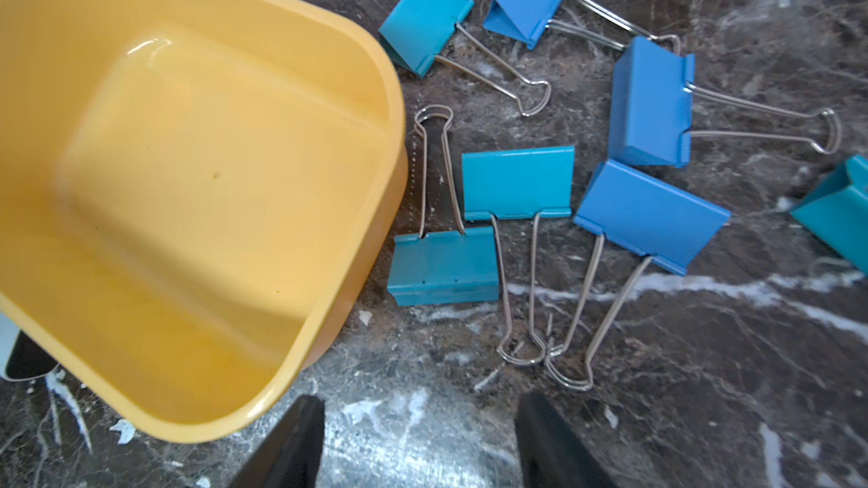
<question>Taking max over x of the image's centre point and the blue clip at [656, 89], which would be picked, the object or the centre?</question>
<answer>the object</answer>
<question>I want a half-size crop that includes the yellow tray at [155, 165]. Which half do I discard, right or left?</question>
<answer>right</answer>
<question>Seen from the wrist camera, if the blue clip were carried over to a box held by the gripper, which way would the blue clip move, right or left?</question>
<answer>left</answer>
